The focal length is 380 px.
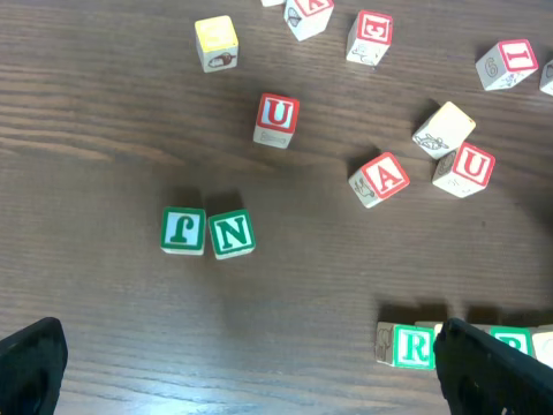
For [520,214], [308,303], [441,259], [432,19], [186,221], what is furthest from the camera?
[432,19]

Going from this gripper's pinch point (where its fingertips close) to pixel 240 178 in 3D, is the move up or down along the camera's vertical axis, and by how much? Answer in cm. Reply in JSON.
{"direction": "up", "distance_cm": 5.8}

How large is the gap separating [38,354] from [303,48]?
1.079ft

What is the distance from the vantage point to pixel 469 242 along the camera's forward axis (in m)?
0.325

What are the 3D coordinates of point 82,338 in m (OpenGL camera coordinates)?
(-0.142, -0.096, -0.262)

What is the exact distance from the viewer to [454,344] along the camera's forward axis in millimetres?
89

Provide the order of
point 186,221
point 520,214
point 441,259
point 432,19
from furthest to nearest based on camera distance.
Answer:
point 432,19 > point 520,214 > point 441,259 > point 186,221

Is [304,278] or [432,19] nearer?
[304,278]

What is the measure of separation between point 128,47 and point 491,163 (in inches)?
12.56

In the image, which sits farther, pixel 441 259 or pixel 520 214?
pixel 520 214

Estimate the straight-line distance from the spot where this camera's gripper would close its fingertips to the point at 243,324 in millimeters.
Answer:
196

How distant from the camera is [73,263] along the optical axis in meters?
0.273

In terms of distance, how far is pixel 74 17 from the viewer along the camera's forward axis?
318 millimetres

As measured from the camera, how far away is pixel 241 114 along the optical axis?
0.321 m

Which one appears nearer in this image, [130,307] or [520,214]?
[130,307]

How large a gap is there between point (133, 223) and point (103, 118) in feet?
0.308

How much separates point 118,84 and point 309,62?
0.170m

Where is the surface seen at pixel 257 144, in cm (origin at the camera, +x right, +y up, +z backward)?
(-1.7, 5.3, -31.7)

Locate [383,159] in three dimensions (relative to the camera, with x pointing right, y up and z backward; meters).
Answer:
(0.082, 0.037, -0.297)

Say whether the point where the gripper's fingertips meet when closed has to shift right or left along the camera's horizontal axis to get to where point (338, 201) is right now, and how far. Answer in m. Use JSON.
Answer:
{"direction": "right", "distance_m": 0.059}

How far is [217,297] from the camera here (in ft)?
0.931

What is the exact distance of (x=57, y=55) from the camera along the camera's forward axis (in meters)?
0.308

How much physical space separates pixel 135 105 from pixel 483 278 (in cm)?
32.3

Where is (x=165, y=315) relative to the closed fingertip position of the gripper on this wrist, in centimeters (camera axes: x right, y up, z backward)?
(-7.5, -4.7, -18.0)

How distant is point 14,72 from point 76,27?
6.6cm

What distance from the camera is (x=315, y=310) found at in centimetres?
29.3

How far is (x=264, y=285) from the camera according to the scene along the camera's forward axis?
0.291 m
